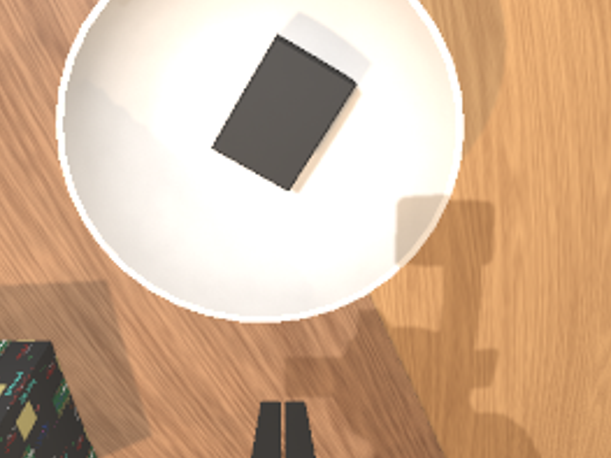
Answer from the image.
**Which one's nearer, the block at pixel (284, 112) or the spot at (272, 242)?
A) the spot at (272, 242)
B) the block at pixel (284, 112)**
B) the block at pixel (284, 112)

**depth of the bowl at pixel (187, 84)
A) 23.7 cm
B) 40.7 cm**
A) 23.7 cm

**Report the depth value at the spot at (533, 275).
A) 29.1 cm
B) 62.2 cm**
A) 29.1 cm

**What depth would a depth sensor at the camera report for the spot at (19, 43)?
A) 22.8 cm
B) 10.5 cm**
A) 22.8 cm

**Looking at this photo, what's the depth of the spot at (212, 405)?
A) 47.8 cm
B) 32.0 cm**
B) 32.0 cm

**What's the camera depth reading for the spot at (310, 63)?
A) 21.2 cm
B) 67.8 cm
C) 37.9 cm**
A) 21.2 cm

